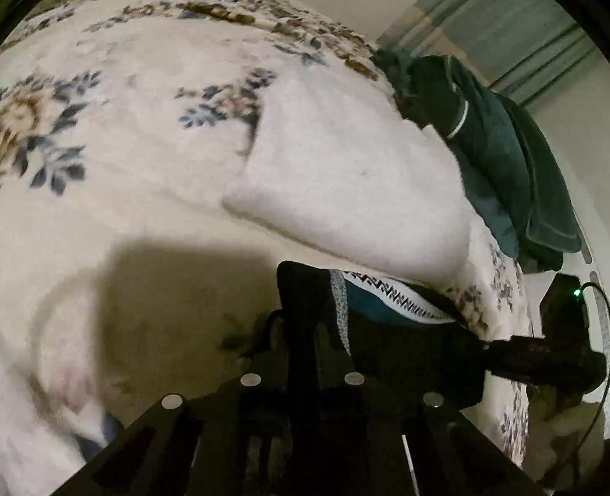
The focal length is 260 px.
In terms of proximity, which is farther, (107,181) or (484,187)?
(484,187)

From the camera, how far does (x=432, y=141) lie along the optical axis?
31.0 centimetres

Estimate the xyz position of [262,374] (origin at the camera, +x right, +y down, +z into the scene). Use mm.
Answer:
(-15, 43, 79)

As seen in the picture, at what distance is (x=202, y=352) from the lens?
0.419 feet

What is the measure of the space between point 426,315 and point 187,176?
9.67 inches

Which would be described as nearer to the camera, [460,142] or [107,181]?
[107,181]

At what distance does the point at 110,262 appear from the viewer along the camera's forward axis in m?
0.116

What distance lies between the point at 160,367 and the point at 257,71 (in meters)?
0.350

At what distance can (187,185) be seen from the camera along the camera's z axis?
164 millimetres

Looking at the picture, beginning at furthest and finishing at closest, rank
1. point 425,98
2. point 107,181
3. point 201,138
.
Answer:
1. point 425,98
2. point 201,138
3. point 107,181

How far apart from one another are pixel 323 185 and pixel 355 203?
33 mm

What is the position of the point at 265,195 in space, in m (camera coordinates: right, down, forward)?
(-0.030, -0.040, 0.189)

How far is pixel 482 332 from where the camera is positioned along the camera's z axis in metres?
0.324

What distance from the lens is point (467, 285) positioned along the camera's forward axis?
0.344m

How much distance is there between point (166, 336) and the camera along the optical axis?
0.394 ft

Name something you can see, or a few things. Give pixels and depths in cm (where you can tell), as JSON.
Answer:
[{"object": "garment", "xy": [401, 347]}, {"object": "white pillow", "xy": [338, 180], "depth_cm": 21.1}]

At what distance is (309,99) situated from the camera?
0.220 metres

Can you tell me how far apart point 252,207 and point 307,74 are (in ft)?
0.571
